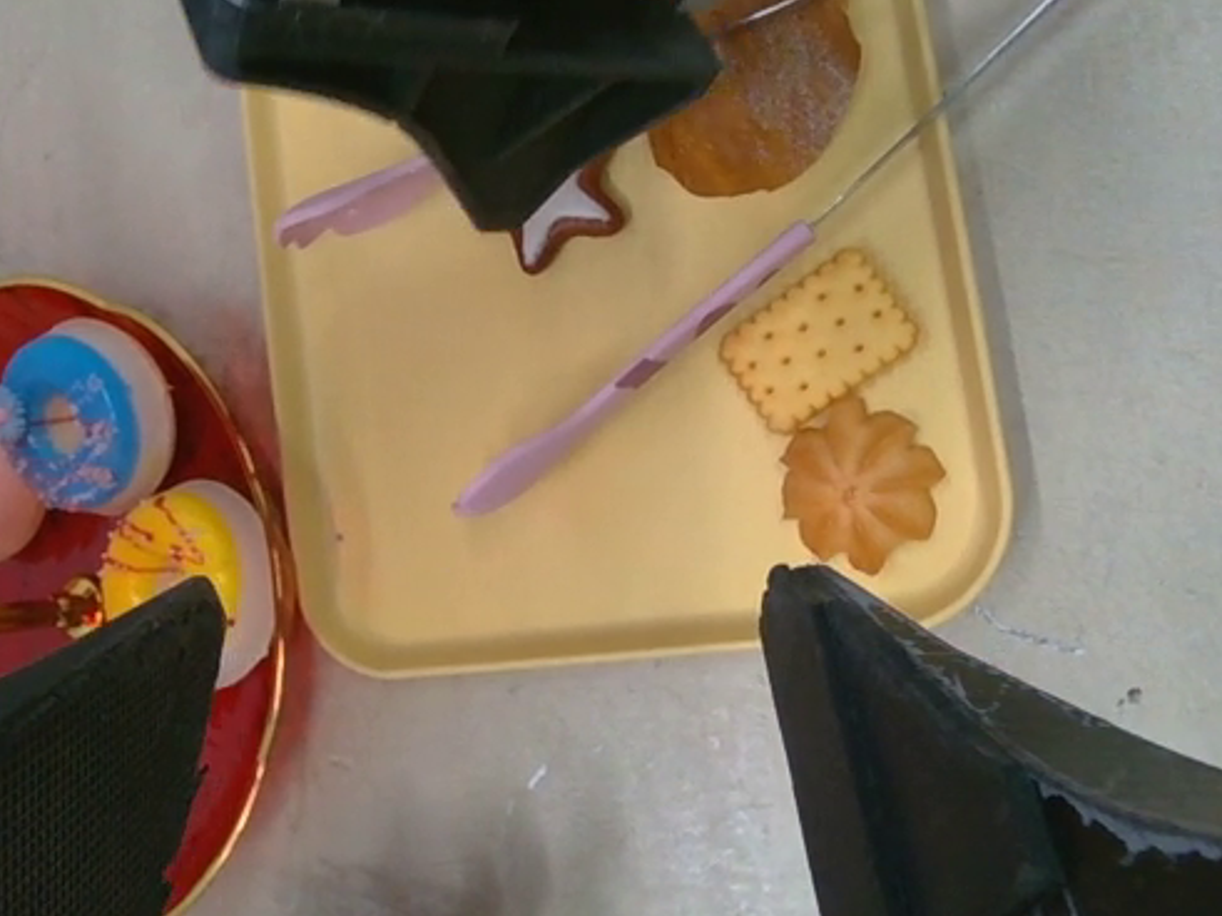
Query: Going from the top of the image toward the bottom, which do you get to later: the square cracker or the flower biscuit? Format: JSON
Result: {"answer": "the flower biscuit"}
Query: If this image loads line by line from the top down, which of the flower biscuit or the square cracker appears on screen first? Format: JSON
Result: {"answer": "the square cracker"}
